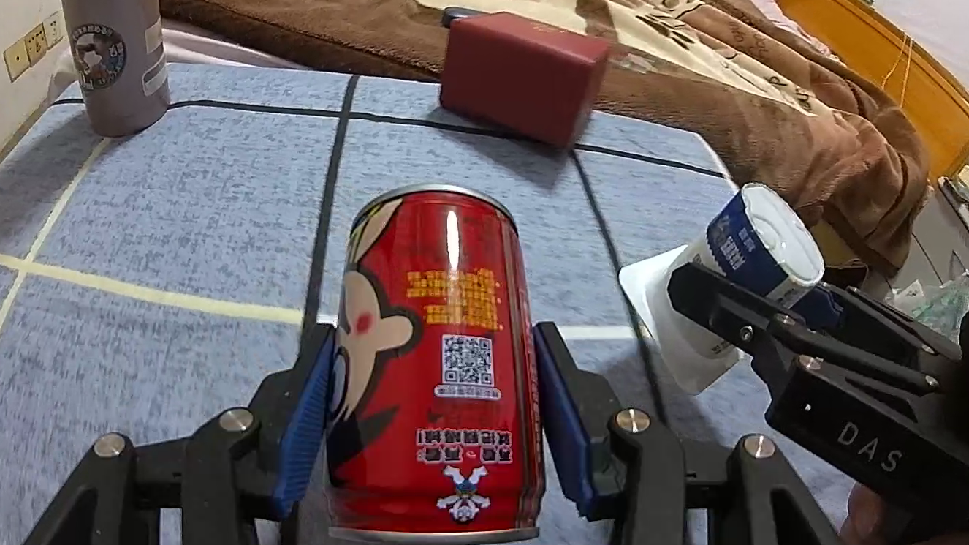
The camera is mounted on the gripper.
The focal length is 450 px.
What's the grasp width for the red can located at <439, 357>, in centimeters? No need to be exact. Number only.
5
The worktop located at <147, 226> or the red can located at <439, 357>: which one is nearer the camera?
red can
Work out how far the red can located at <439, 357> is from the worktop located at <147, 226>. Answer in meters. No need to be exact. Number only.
0.19
